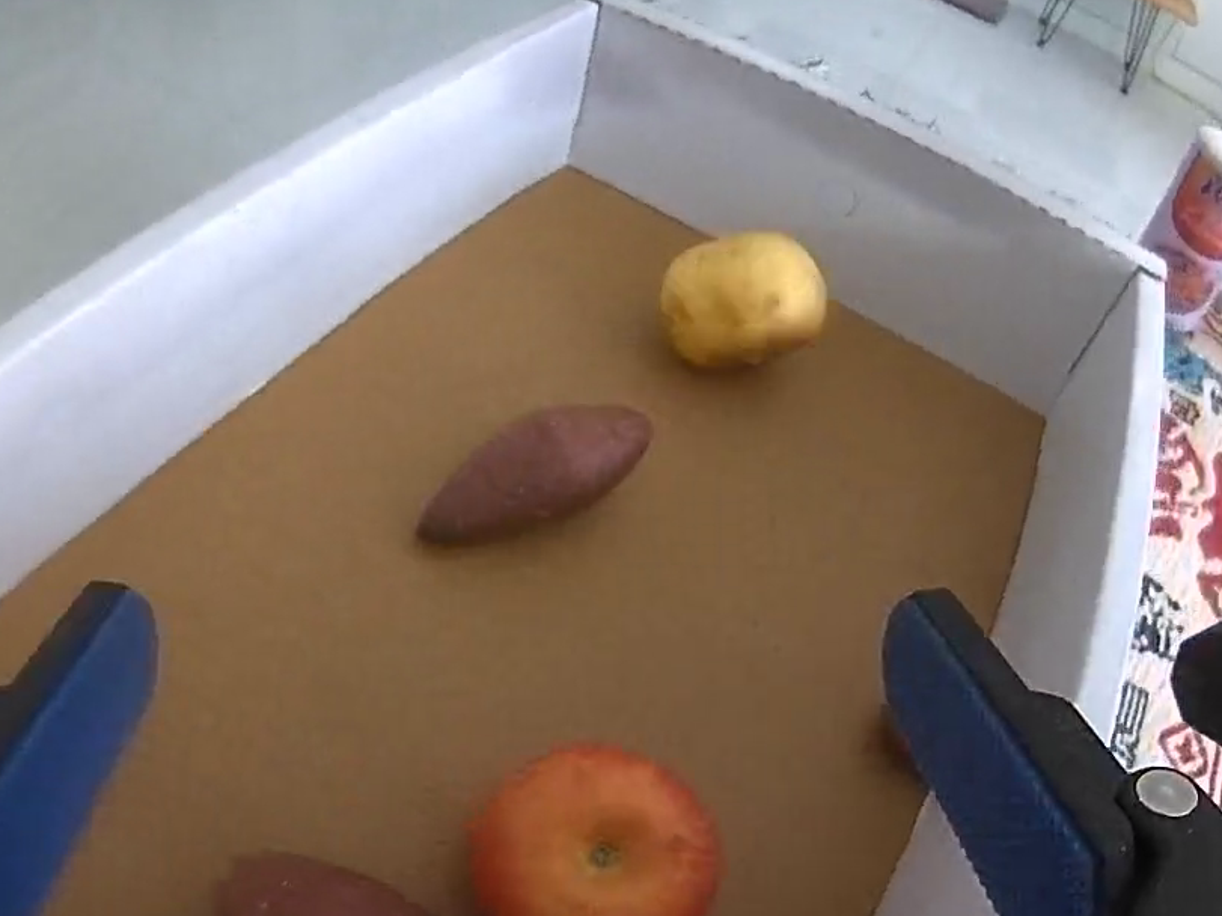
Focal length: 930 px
If the yellow pear is handed over to where the sweet potato sits, which way does it travel in the image, right or left?
left
With x increasing toward the image's left edge, which of the sweet potato or the yellow pear has the larger x?
the sweet potato
A robot must accept the correct claim about distance to the camera. Which does it accept: the sweet potato is nearer or the red apple is nearer?
the red apple is nearer
